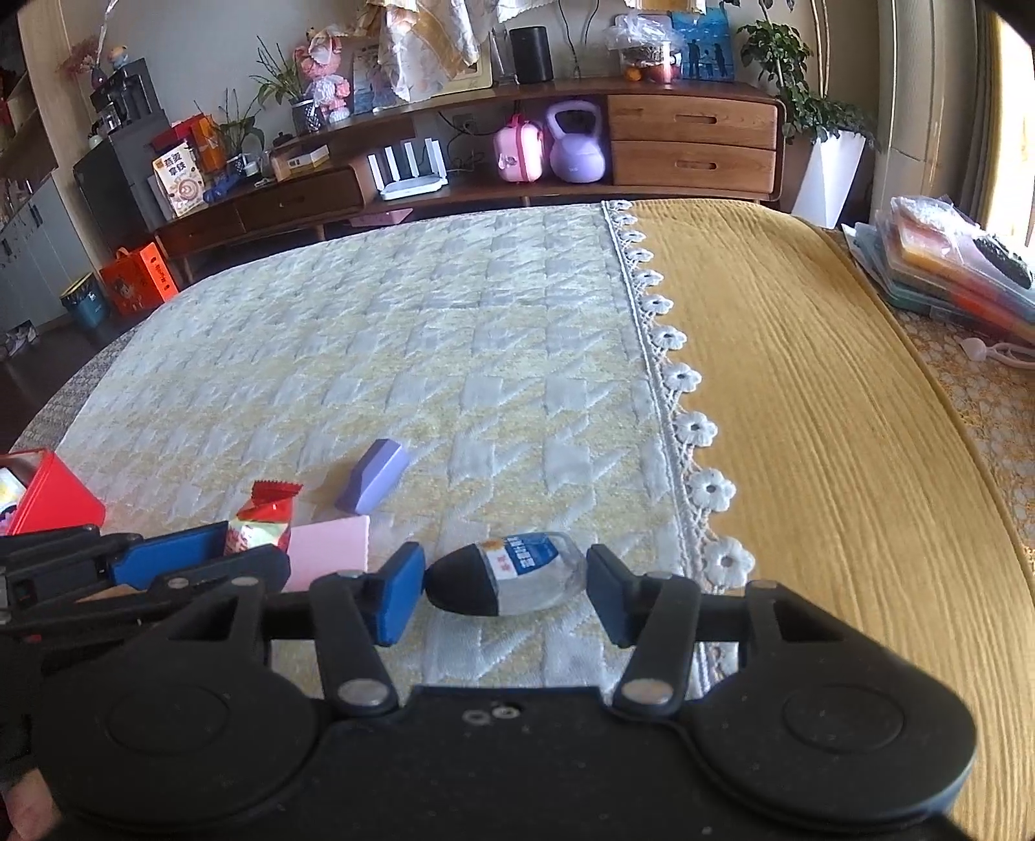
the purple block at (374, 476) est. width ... 2 centimeters
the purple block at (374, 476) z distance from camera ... 20 centimeters
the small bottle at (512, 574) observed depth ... 13 centimeters
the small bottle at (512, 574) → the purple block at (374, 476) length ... 9 centimeters
